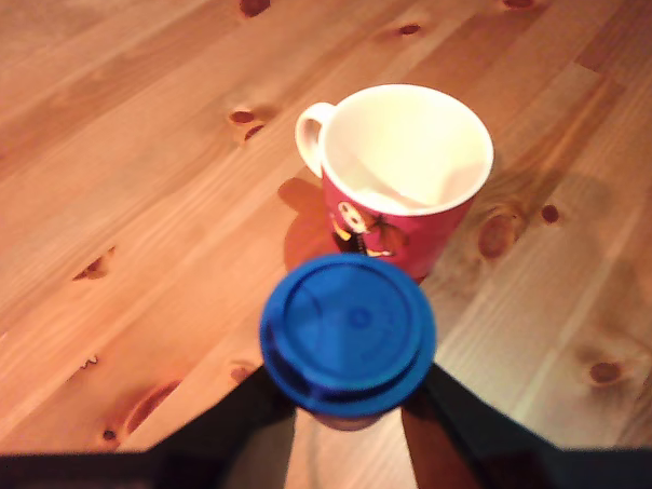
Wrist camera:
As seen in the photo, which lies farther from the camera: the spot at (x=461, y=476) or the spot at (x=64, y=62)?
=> spot at (x=64, y=62)
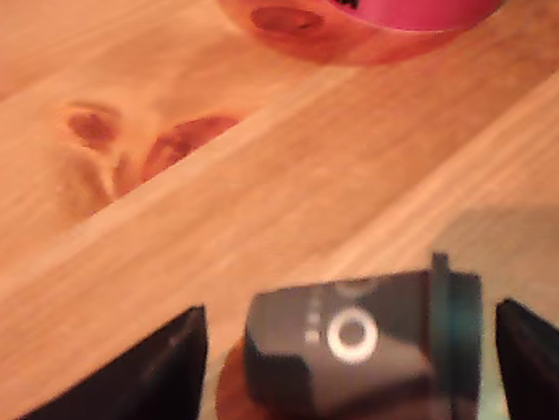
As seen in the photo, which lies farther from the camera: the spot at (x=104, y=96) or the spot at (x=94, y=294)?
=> spot at (x=104, y=96)
